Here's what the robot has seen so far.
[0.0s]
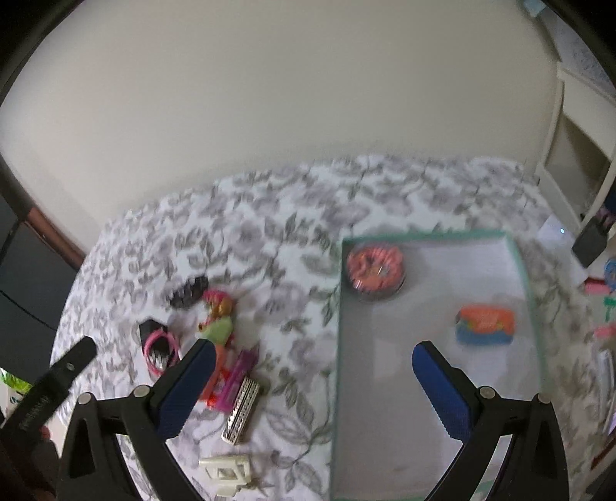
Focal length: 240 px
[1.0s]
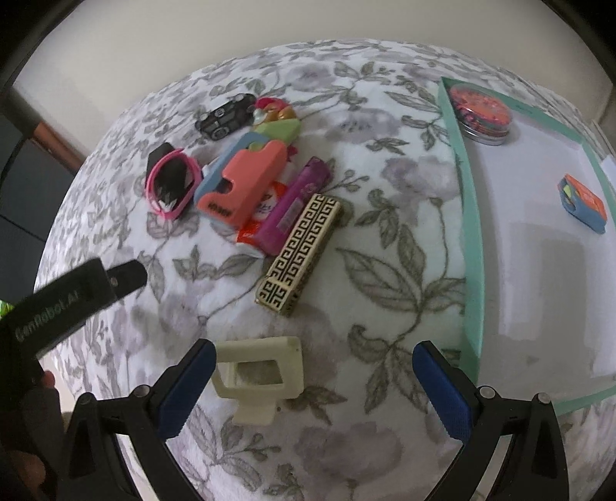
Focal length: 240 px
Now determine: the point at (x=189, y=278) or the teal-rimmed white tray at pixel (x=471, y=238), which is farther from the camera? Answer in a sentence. Of the point at (x=189, y=278) and the teal-rimmed white tray at pixel (x=471, y=238), the camera is farther from the point at (x=189, y=278).
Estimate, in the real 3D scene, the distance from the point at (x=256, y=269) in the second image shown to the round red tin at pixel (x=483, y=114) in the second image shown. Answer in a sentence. The vector from the point at (x=256, y=269) in the second image shown to the round red tin at pixel (x=483, y=114) in the second image shown has a length of 23.0 centimetres.
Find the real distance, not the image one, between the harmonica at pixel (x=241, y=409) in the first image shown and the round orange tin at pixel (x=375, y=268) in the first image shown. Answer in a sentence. The actual distance between the harmonica at pixel (x=241, y=409) in the first image shown and the round orange tin at pixel (x=375, y=268) in the first image shown is close to 21.1 centimetres.
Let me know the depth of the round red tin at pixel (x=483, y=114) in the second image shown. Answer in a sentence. From the lens, the round red tin at pixel (x=483, y=114) in the second image shown is about 12.9 centimetres away.
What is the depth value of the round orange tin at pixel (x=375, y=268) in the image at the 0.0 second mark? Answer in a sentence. The camera depth at the round orange tin at pixel (x=375, y=268) in the image at the 0.0 second mark is 25.0 centimetres.
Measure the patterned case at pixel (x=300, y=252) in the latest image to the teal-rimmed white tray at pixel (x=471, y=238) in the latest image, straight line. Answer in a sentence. In the real scene, the patterned case at pixel (x=300, y=252) in the latest image and the teal-rimmed white tray at pixel (x=471, y=238) in the latest image are separated by 10.5 centimetres, point to point.
